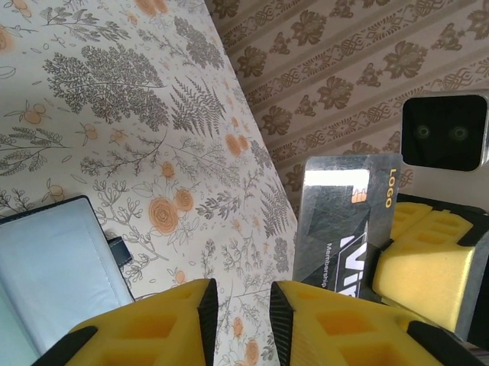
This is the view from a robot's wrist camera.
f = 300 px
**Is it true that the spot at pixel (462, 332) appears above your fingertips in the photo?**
no

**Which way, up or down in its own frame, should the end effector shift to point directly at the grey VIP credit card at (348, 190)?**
up

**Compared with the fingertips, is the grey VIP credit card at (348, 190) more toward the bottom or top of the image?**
top

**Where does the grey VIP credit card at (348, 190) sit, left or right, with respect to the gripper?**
right

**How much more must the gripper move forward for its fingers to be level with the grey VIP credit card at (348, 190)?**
about 1.5 cm

